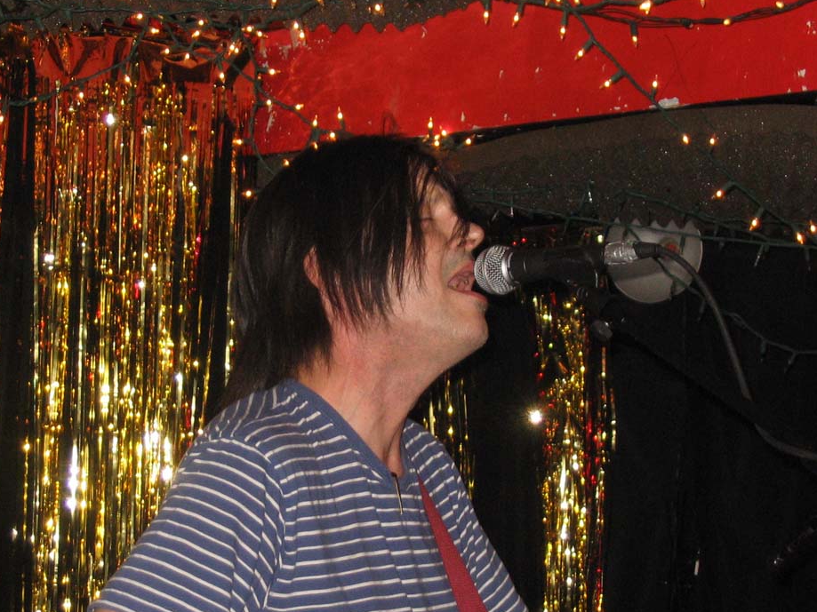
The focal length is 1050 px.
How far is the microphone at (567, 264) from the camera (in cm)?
165.9
